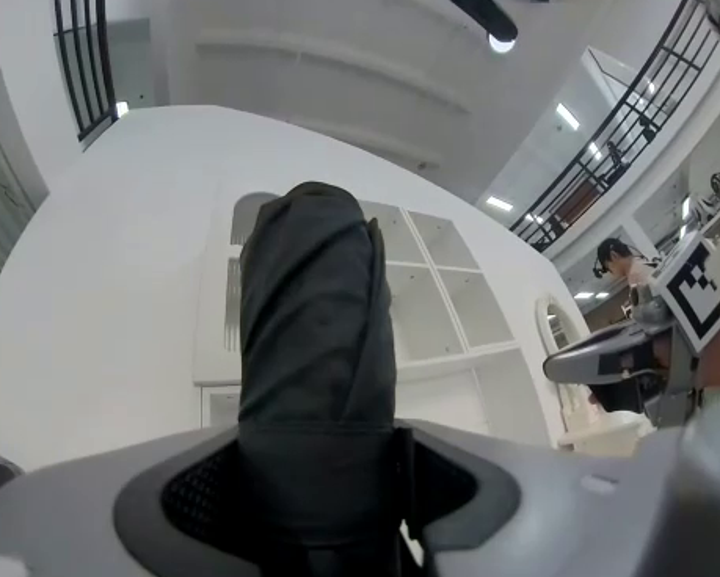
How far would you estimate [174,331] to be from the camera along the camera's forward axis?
0.585m

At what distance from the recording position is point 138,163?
0.924 m

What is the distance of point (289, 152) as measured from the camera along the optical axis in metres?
1.425

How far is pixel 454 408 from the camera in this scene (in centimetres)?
81.4

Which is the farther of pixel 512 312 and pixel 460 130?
pixel 460 130

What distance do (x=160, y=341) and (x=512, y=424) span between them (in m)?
1.252

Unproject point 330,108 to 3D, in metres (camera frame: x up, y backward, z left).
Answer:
(3.289, -3.762, 0.443)

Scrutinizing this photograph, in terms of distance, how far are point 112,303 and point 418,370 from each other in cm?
100.5

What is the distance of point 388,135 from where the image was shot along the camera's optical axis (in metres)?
4.371

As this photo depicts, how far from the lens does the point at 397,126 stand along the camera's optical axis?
13.859ft

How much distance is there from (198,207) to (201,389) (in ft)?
2.900

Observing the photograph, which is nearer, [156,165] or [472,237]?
[156,165]

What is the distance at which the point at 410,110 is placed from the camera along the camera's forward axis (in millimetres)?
3963

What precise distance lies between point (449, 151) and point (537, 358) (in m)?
4.943

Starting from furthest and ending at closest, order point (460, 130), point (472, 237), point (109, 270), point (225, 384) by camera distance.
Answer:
point (460, 130) > point (472, 237) > point (109, 270) > point (225, 384)

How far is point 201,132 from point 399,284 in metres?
1.725

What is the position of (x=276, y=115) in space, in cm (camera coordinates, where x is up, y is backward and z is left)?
(317.6, -360.9, 138.9)

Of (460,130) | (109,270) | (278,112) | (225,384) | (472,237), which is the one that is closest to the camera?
(225,384)

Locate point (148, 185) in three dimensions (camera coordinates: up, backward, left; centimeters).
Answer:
(54.4, -85.6, 102.7)

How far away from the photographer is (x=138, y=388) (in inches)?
17.92

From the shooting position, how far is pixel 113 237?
64.7cm

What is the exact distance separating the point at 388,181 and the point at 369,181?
184mm

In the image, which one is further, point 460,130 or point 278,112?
point 460,130
